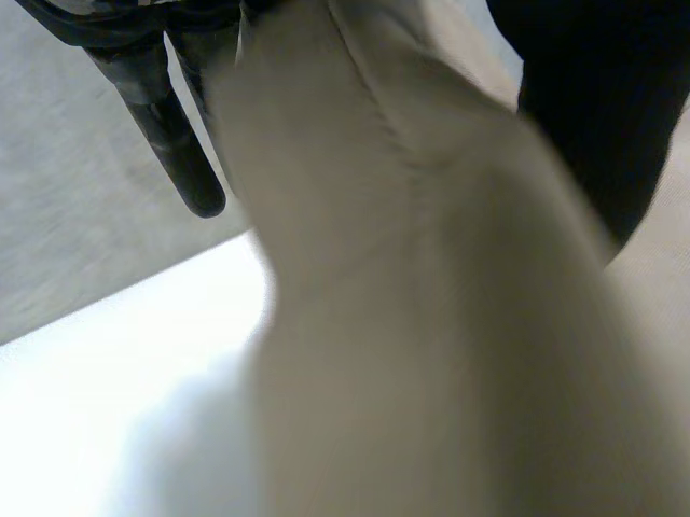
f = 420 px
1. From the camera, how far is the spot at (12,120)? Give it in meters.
0.408 meters
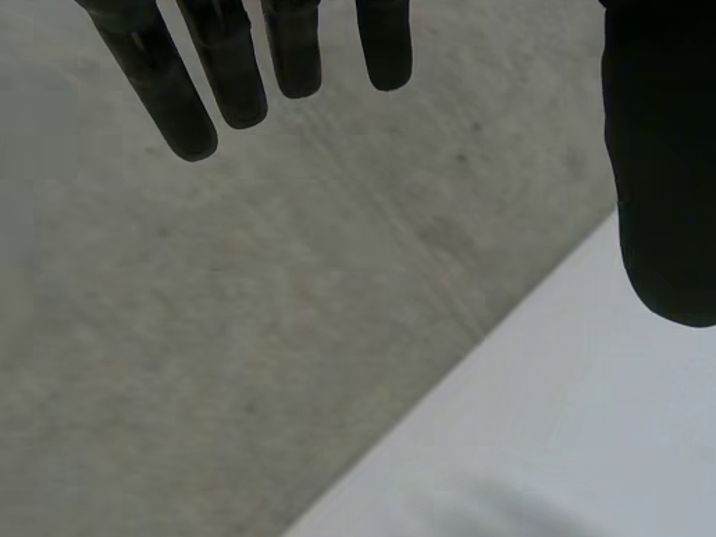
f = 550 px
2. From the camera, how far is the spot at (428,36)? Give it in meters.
0.553 meters
